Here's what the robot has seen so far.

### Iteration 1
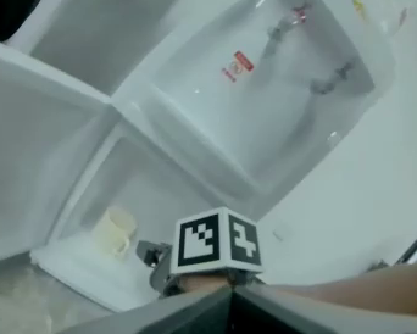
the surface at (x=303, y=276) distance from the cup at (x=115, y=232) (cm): 100.5
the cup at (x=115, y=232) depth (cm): 39.0

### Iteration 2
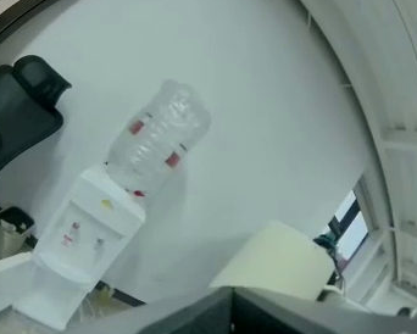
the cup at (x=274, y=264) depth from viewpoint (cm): 12.8
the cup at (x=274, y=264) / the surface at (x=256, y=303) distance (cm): 6.3

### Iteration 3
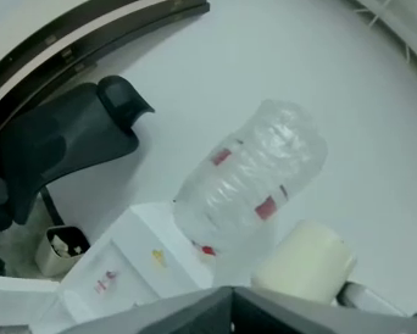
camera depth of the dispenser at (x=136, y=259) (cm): 39.4
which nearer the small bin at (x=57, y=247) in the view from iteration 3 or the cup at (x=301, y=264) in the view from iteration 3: cup
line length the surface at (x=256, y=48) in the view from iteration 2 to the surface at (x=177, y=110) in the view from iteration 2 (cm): 92.5
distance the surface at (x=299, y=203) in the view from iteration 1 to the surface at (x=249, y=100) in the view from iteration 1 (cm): 65.8
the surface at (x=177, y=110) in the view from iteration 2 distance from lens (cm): 69.0
